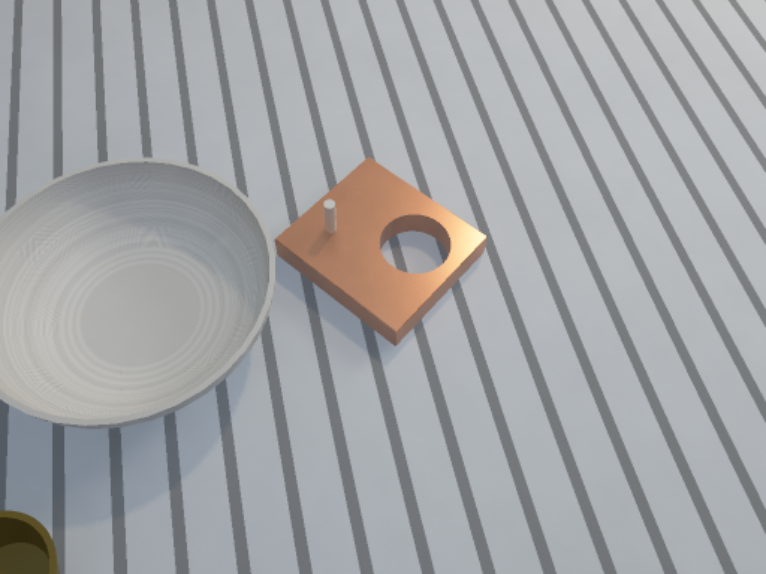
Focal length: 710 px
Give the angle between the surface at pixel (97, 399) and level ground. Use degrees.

34

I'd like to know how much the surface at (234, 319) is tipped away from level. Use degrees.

33

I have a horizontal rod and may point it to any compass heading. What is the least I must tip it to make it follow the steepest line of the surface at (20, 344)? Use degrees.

39

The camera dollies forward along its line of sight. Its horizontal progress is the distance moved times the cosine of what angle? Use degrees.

59

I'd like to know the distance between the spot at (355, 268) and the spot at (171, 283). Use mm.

106

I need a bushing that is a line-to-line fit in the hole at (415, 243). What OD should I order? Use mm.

41

